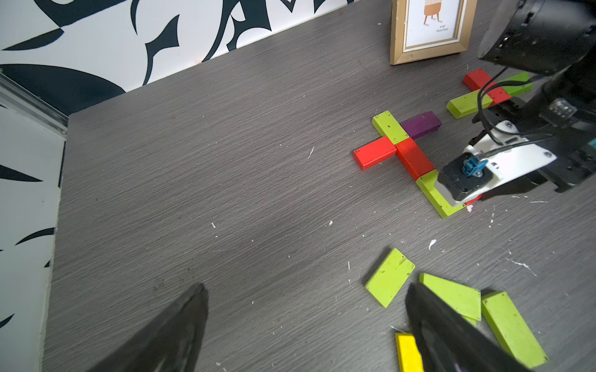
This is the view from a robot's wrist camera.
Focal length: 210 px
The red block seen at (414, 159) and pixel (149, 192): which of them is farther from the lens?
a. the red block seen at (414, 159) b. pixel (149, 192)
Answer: b
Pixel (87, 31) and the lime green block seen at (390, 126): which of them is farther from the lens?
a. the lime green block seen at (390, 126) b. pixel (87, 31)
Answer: b
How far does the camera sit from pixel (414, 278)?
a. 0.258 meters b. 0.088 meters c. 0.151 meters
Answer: a
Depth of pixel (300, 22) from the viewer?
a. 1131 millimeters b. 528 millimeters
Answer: b
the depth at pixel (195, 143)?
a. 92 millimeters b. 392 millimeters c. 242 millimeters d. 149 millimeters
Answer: b
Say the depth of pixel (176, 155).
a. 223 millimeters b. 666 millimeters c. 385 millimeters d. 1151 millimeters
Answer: c
